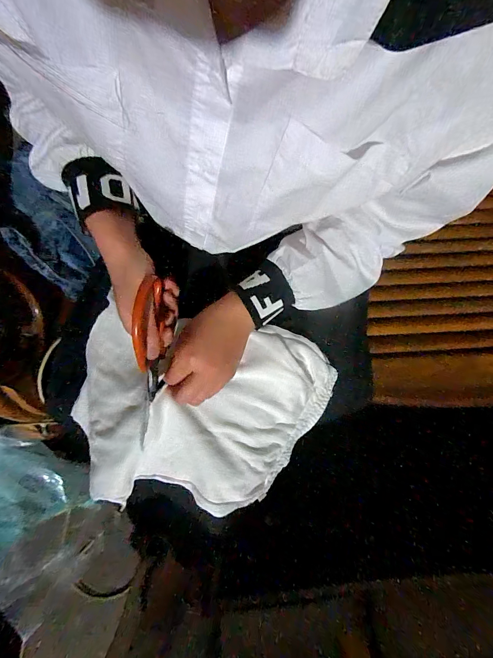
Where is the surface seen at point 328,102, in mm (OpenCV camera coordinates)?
(54, -151, 199)

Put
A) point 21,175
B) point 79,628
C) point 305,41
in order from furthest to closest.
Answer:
1. point 79,628
2. point 21,175
3. point 305,41

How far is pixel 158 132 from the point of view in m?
0.237

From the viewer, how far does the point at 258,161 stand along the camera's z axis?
24.7cm

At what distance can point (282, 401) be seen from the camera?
0.421 m

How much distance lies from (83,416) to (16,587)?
1.162ft

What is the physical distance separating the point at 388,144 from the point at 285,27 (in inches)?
4.50

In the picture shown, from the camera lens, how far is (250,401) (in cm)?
40.9

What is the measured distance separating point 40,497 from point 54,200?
0.590 m

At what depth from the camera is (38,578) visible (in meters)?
0.559

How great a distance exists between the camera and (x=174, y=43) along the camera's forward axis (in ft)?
0.599

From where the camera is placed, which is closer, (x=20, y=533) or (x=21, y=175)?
(x=21, y=175)

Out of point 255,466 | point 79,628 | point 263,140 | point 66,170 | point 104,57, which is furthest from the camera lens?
point 79,628

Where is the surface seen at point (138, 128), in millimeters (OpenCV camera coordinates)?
(-84, -155, 233)

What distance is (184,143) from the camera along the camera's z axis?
0.246m

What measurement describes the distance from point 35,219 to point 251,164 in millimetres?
426

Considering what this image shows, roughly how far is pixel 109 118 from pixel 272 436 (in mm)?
394

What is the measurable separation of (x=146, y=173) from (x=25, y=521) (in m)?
0.709

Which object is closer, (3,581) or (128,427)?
(128,427)

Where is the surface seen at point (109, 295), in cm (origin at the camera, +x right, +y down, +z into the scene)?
(-20.3, -4.9, 44.2)

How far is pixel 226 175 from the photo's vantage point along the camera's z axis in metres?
0.266

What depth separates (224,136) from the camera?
0.237 metres

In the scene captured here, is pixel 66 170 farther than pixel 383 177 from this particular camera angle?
Yes
